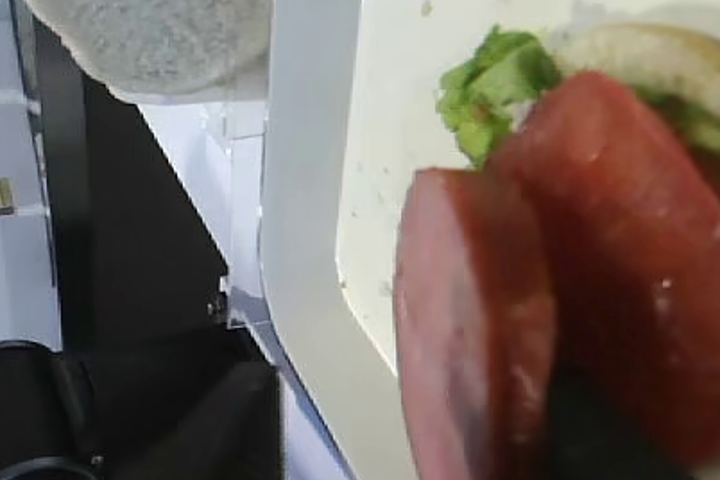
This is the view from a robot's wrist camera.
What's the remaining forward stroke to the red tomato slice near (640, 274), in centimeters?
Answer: 1.3 cm.
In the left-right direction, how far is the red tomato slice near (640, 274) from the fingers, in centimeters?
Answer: 3.3 cm to the right.
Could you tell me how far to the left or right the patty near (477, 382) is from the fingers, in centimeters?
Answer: 0.8 cm to the right.
